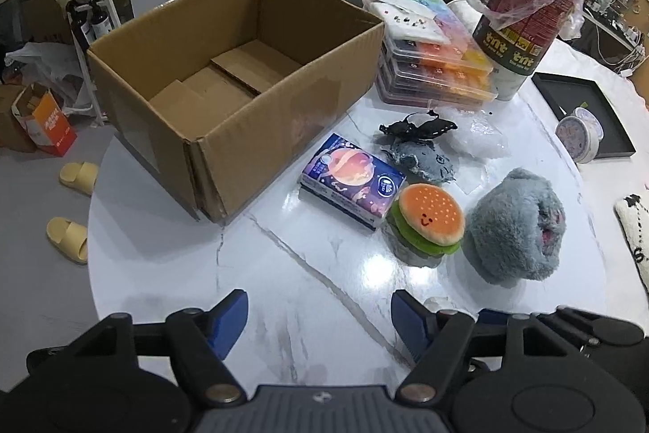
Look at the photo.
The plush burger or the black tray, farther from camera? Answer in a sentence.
The black tray is the more distant one.

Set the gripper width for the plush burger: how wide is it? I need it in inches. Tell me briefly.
Somewhere near 2.3 inches.

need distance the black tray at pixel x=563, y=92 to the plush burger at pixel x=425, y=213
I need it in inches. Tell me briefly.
Roughly 43.8 inches in a straight line.

